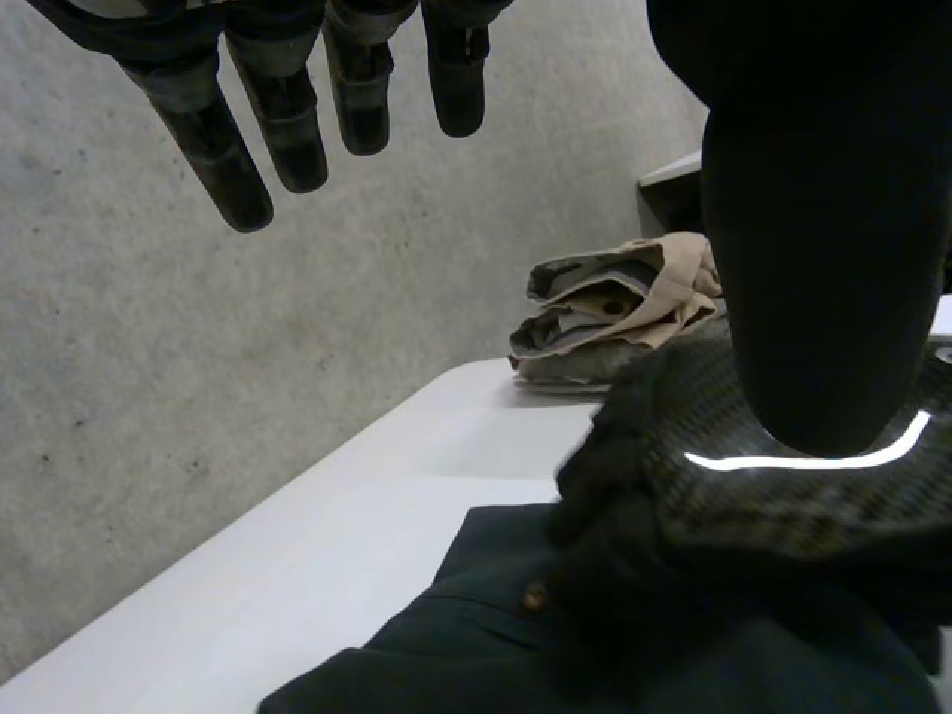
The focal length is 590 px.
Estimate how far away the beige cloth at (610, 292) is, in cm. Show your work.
Real span ≈ 8.6 cm
Edge pixels: (602, 252), (620, 339)
Apparent span = √((620 − 602)² + (339 − 252)²) = 89 px
Distance = focal length × real span ÷ apparent span = 590 × 8.6 ÷ 89 = 57.0 cm
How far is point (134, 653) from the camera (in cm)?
45.1
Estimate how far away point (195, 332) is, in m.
0.635
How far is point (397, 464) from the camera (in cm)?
63.1
